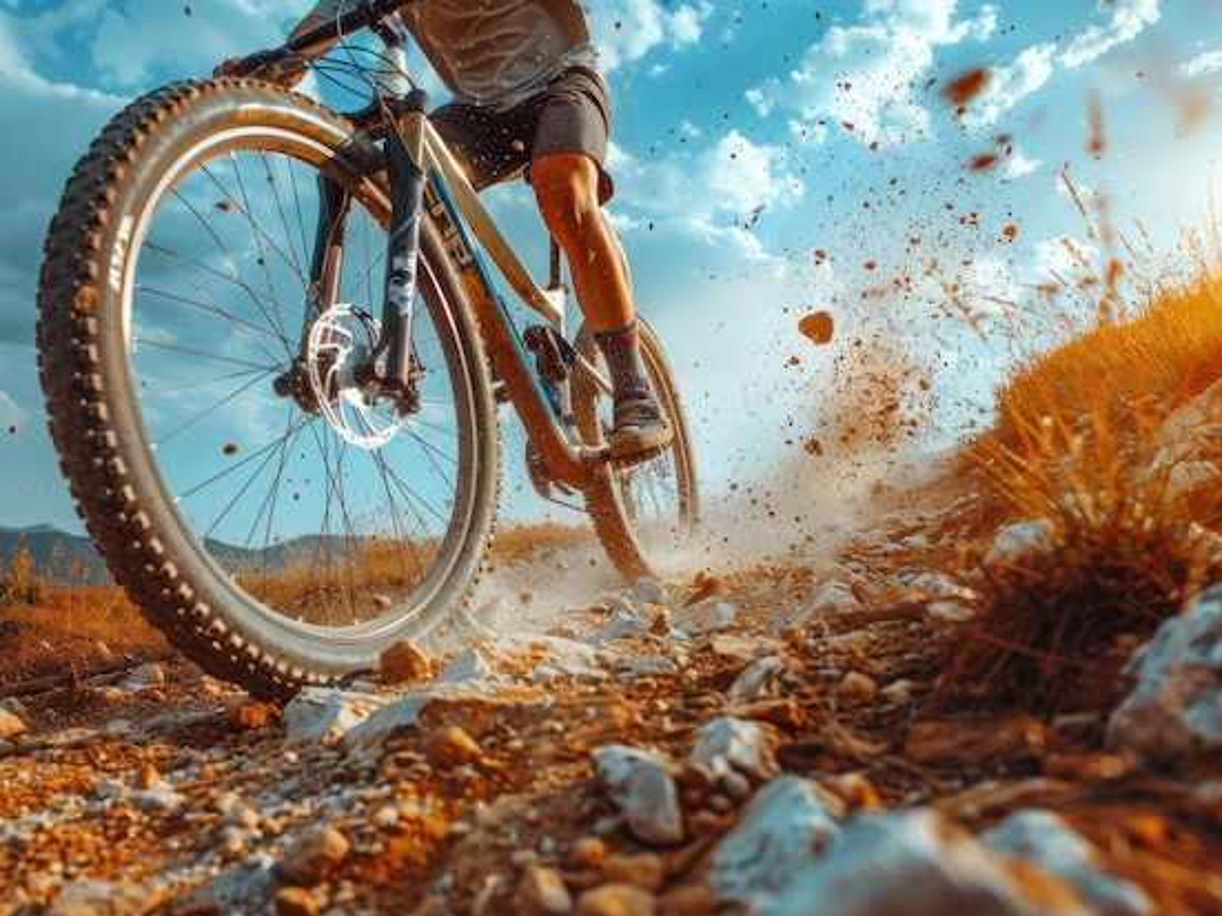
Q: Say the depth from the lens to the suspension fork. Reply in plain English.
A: 1494 mm, roughly.
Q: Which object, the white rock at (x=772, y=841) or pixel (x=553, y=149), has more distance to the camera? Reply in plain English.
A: Pixel (x=553, y=149), it's more distant.
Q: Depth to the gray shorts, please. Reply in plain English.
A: Close to 1911 mm.
